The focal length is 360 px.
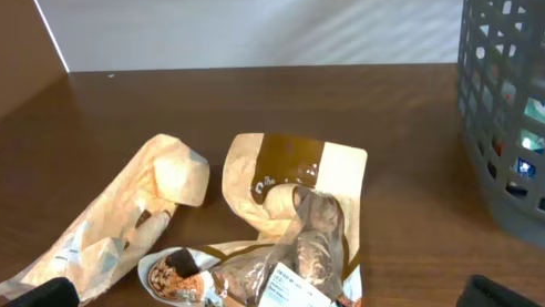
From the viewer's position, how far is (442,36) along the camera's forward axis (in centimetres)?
55.2

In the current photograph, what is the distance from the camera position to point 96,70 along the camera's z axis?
0.697m

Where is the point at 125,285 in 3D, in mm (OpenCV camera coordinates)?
(-119, 107, 288)

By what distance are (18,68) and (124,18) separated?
0.192 metres

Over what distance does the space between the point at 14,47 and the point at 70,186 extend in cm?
34.8

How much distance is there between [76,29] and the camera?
65.7 centimetres

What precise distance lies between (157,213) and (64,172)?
18.0 centimetres

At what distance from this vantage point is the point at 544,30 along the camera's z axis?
0.672 feet

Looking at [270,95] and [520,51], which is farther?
[270,95]

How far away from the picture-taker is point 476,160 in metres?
0.340

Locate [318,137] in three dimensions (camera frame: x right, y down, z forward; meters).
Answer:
(0.056, -0.018, 0.434)

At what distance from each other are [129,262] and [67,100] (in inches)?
17.11

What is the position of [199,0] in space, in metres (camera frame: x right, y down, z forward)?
(-0.116, -0.244, 0.589)

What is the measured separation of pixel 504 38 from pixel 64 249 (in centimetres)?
35.5

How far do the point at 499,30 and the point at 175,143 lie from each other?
0.956 ft

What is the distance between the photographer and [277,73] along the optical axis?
602mm

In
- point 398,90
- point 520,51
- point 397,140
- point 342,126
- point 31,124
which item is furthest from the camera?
point 31,124

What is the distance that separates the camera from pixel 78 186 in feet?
1.328

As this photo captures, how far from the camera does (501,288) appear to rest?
0.083m

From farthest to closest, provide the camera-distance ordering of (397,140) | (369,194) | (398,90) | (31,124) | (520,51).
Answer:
(31,124)
(398,90)
(397,140)
(369,194)
(520,51)

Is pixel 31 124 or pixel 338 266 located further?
pixel 31 124

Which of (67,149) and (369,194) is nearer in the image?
(369,194)

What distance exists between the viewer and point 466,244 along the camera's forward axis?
28.4 centimetres
